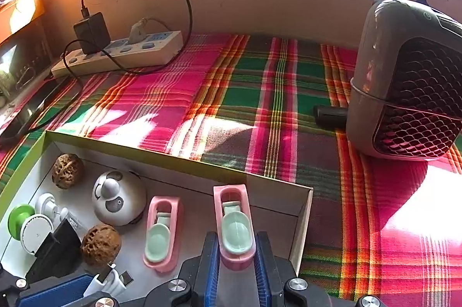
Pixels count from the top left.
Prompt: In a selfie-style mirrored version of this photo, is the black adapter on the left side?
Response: no

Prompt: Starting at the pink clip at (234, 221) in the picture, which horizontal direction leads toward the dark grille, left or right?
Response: right

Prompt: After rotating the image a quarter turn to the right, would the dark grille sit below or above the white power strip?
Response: below

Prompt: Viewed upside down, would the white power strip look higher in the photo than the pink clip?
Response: no

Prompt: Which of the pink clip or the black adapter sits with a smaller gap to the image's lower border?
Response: the pink clip

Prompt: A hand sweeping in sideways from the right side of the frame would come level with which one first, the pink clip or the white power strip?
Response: the pink clip

